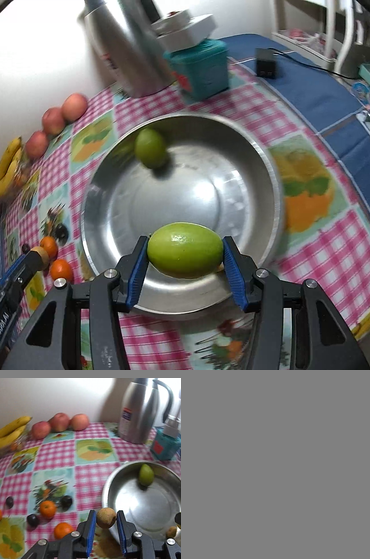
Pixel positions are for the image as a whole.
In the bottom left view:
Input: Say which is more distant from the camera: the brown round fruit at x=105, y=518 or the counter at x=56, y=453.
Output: The counter.
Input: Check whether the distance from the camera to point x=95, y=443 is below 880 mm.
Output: Yes.
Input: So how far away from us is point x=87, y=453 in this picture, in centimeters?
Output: About 32.2 cm.
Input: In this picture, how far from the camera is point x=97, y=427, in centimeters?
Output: About 43.8 cm.
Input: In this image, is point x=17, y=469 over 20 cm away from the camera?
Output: Yes.
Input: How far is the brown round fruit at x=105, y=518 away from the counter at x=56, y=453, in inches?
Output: About 10.6 in.
